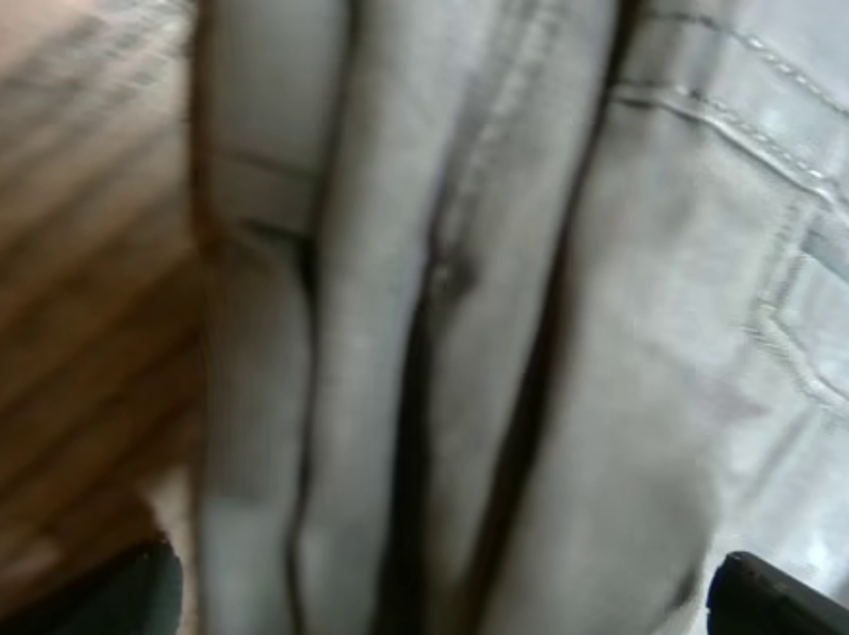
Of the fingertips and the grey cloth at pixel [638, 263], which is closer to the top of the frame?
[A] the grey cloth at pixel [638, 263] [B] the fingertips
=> [A] the grey cloth at pixel [638, 263]
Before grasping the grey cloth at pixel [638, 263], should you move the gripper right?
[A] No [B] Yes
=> [B] Yes
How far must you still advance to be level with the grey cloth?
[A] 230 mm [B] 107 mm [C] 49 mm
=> [C] 49 mm
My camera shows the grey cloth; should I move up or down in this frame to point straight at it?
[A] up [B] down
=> [A] up
